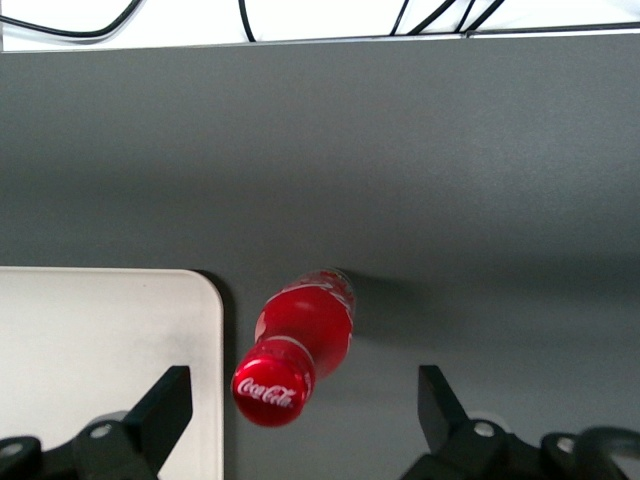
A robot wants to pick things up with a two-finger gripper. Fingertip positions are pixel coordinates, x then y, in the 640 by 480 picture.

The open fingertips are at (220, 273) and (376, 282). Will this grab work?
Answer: No

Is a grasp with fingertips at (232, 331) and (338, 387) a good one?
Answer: Yes

